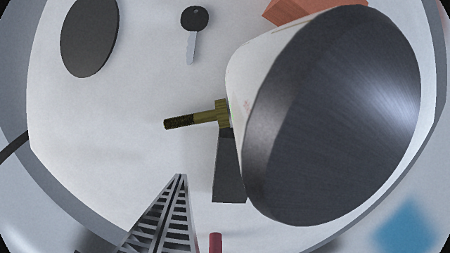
Determine the lateral and vertical displacement of the end effector required to align it with point (x=103, y=58) in the gripper's frame. Use cm. No need to be exact. -> left by 8 cm, up by 11 cm
Identify whether the coaster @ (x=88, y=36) is left or right of the gripper in the image. -> left
In the wrist camera, up or down from the end effector centerline, how far is the can @ (x=322, y=112)? Use cm. No need to be exact. -> up by 9 cm
how far to the bolt from the fingertips
Use cm. No need to be exact. -> 6 cm
What's the left-right, up-down, front-back correction to get the jaws on the key? Use cm. No need to be exact. -> right by 1 cm, up by 12 cm, forward by 3 cm
Within 1.8 cm, is the end effector aimed at the block @ (x=228, y=171)? (yes/no) -> no
Could you work out how far sideways the hand must move to line up with the can @ (x=322, y=112)? Use cm. No need to be exact. -> right by 5 cm
Across and up/down, how far is the cylinder @ (x=215, y=242) from where the TCP is pointing? Use cm. No need to be exact. -> right by 2 cm, down by 18 cm
